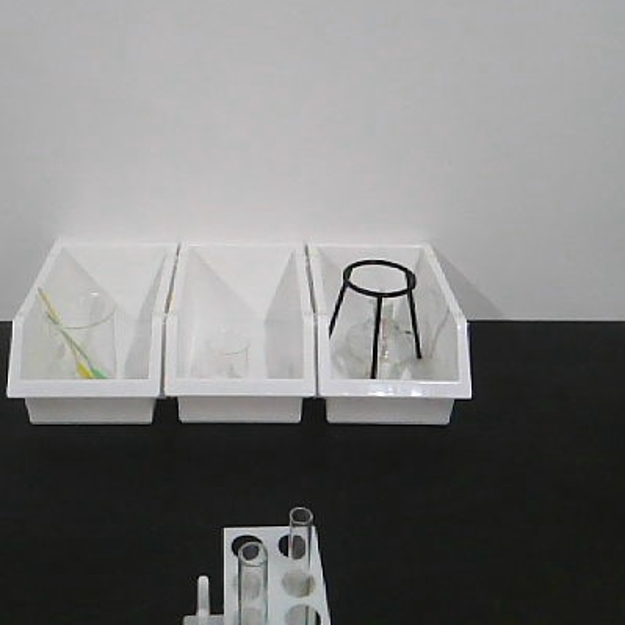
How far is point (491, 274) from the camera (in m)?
0.987
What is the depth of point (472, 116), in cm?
90.1
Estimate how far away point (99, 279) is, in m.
0.973
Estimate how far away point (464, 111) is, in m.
0.898
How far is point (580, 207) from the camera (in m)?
0.954
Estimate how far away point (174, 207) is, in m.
0.952
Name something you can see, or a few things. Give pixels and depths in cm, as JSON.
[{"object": "small clear glass beaker", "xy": [229, 348], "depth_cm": 92.9}, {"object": "clear glass flask", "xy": [392, 328], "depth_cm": 86.6}]
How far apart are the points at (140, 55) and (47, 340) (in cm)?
33.6
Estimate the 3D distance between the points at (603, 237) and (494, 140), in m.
0.201
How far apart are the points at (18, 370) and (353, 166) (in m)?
0.445
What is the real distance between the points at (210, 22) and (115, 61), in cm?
11.7
